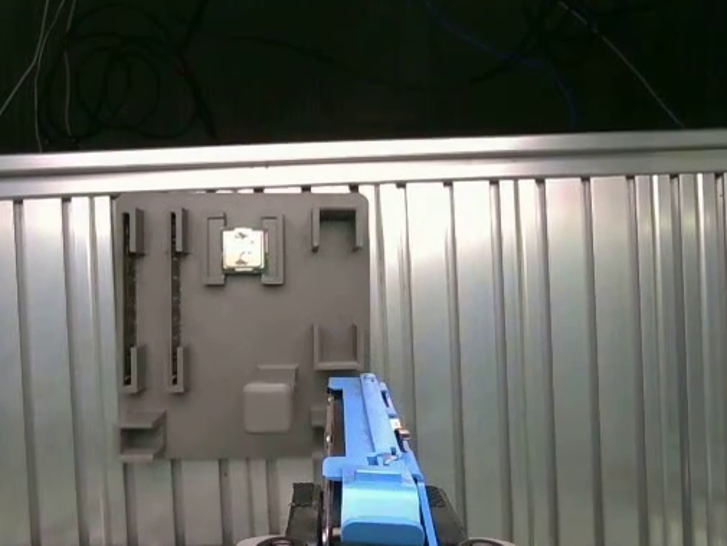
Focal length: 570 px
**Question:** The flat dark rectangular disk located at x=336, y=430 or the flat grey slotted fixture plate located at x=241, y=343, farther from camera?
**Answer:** flat grey slotted fixture plate

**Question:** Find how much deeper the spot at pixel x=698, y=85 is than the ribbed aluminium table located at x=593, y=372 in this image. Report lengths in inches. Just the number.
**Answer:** 35.6

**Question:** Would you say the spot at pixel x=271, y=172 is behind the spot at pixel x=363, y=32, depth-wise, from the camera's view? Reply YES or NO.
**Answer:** NO

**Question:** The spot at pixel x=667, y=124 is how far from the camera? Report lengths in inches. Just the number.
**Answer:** 54.8

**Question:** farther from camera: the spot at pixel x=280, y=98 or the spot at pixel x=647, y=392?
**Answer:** spot at pixel x=280, y=98

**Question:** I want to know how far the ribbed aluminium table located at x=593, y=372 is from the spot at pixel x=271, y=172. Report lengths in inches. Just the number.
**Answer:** 12.6

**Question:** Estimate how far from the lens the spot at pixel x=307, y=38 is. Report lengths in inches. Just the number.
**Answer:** 51.4

